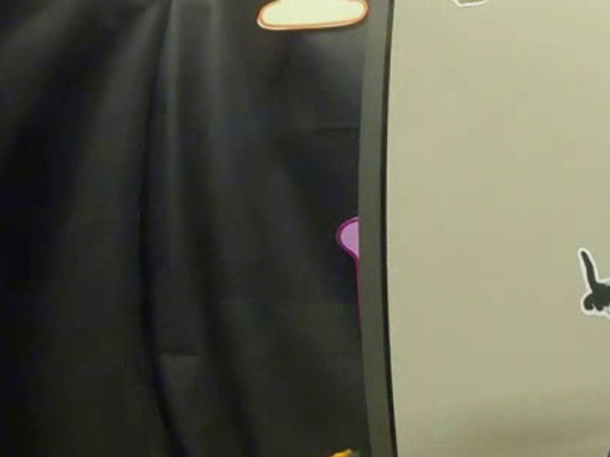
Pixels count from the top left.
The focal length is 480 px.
The surface at 324,396 lies at roughly 69.2 cm from the camera.
From where the picture was taken, the surface at 109,386 is about 57.7 cm away.
Seen from the camera, the surface at 239,441 lies at a depth of 69.4 cm.
The estimated depth of the surface at 251,128 from the camera is 71.1 cm.
Looking through the camera, the surface at 169,73 is about 72.3 cm away.
